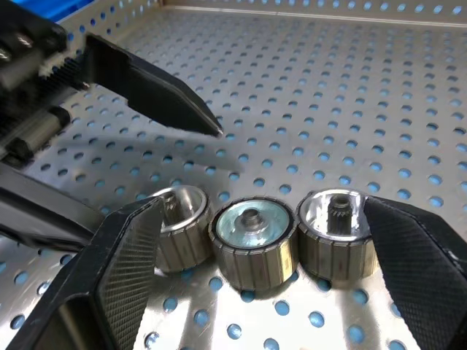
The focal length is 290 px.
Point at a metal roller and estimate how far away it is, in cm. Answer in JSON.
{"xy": [253, 237], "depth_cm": 11.5}
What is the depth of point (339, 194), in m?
0.120
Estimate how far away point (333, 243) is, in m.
0.107
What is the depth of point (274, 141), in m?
0.182
